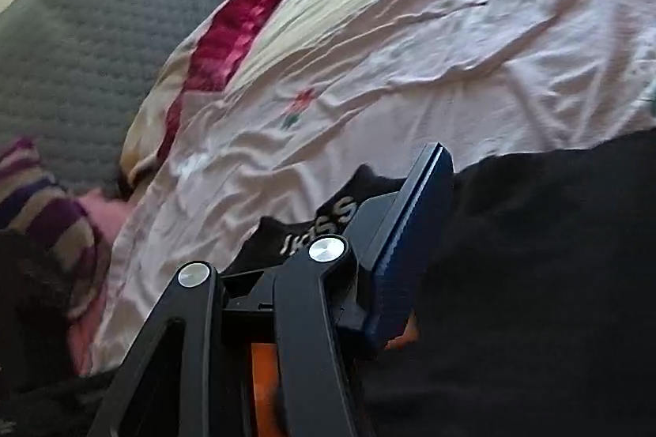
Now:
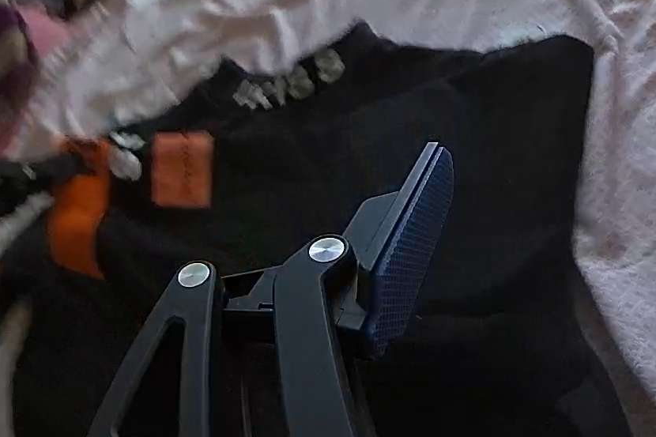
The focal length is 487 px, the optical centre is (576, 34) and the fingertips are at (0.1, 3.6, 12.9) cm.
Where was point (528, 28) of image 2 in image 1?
[494, 141]
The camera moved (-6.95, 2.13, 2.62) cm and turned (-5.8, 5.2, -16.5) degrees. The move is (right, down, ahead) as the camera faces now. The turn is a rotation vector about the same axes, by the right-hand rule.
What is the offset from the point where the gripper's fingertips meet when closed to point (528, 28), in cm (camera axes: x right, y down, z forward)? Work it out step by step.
In image 1: (494, 141)
Lens distortion: small
With the camera's turn undone = (494, 141) rotated by (5.8, -5.2, 16.5) degrees = (429, 59)
Disparity in x = 429 - 528 = -99 px
Pixels from centre = 429 - 576 = -147 px
Depth = (focal length * move right - pixels from centre * move ahead) / disparity = (487 * (-6.95) - (-147) * 2.62) / (-99) = (-3384.65 - (-385.14)) / (-99) = -2999.51 / (-99) = 30.3 cm
Right of the camera = (x - centre x) * depth / focal length = (528 - 576) * 30.3 / 487 = -3.0 cm
Down from the camera = (y - centre y) * depth / focal length = (28 - 34) * 30.3 / 487 = -0.4 cm
From the fingertips = (right, down, depth) - fingertips = (-3.0, -0.4, 30.3) - (0.1, 3.6, 12.9) = (-3.1, -4.0, 17.4) cm
Between the fingers? no
